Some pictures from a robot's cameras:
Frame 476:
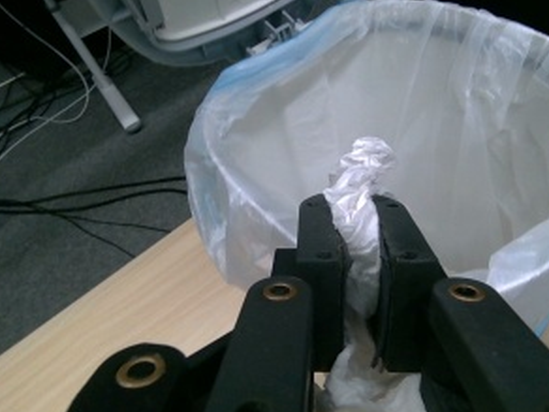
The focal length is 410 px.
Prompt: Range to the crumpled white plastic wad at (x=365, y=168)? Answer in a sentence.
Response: I'd say 11 centimetres.

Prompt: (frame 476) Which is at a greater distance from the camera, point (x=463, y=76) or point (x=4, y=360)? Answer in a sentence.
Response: I'd go with point (x=4, y=360).

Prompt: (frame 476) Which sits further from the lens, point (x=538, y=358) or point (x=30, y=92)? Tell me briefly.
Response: Looks like point (x=30, y=92).

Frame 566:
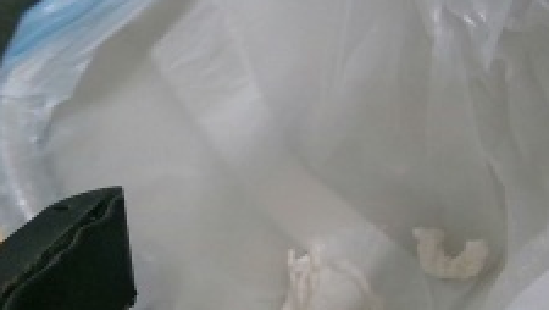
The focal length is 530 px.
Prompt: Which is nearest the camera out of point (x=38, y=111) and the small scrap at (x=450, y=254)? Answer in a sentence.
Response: That would be point (x=38, y=111).

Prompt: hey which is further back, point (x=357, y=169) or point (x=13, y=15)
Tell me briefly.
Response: Point (x=13, y=15).

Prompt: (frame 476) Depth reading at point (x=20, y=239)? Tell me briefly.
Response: Roughly 147 centimetres from the viewpoint.

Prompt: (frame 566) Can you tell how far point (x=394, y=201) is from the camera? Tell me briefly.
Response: About 35 centimetres from the camera.

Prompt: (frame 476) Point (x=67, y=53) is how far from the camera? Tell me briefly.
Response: 189 centimetres from the camera.

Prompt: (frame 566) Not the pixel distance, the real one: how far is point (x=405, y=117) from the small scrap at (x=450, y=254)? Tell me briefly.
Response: About 11 centimetres.

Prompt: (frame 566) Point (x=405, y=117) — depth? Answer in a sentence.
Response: The camera is 29 centimetres from point (x=405, y=117).

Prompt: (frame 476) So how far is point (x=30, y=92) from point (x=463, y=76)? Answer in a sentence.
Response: My estimate is 224 centimetres.

